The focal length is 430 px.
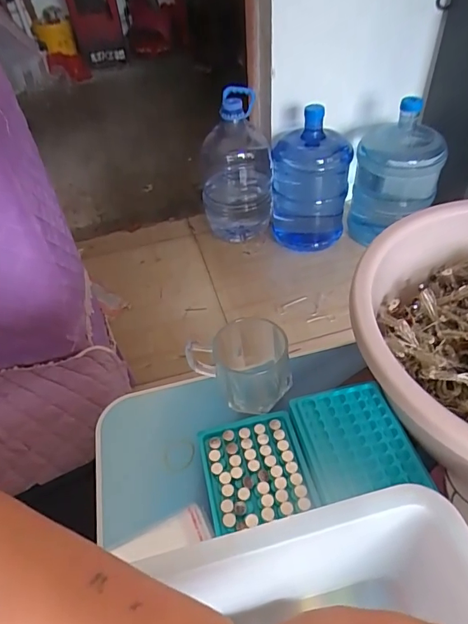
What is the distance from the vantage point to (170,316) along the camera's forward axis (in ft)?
4.179

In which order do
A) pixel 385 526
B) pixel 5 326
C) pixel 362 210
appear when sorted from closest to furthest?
pixel 385 526 → pixel 5 326 → pixel 362 210

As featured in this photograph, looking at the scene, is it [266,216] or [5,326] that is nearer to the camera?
[5,326]

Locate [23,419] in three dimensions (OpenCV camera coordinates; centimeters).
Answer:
(-27.1, 13.9, 55.9)

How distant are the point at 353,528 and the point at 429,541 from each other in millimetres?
45

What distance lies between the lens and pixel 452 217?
1.544 ft

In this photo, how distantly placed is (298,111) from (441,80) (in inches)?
16.86

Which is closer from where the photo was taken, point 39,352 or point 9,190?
point 9,190

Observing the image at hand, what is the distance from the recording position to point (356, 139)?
4.772 ft

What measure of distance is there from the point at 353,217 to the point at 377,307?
3.525 feet

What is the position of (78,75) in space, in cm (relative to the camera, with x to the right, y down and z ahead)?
(-79.6, -121.2, 222.5)

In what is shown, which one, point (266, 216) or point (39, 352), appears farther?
point (266, 216)

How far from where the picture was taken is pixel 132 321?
1259mm

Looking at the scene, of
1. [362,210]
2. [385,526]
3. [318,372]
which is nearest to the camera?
[385,526]

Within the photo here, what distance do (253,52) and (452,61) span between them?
767 mm

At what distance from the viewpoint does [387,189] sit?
1.370 meters

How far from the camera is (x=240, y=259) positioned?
4.719 ft

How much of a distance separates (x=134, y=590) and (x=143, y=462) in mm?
321

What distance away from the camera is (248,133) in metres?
1.312

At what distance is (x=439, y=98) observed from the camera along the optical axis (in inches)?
52.16

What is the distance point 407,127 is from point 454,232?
2.941 ft

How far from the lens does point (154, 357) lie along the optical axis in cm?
117.3

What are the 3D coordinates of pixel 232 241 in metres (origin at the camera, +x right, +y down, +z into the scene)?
(-0.007, -0.241, 1.489)
